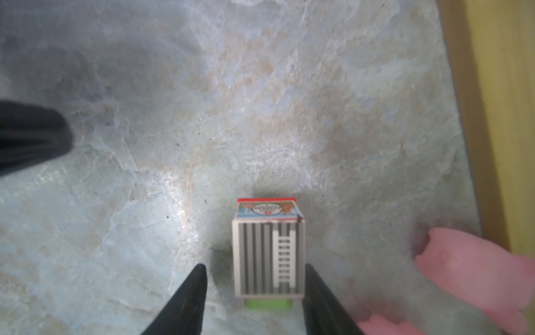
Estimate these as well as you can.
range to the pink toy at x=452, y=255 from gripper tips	95 millimetres
